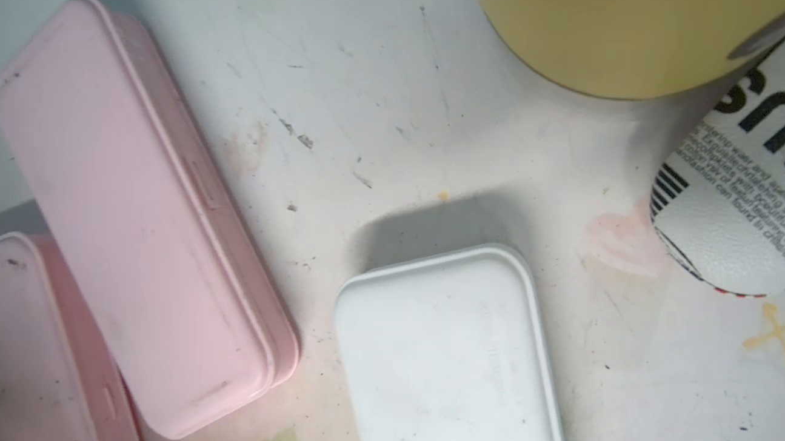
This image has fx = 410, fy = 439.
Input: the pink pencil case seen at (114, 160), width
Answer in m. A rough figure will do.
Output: roughly 0.09 m
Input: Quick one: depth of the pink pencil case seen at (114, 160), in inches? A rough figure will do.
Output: Roughly 8 in from the viewpoint.
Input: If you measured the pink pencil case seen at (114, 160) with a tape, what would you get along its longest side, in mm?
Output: around 201 mm
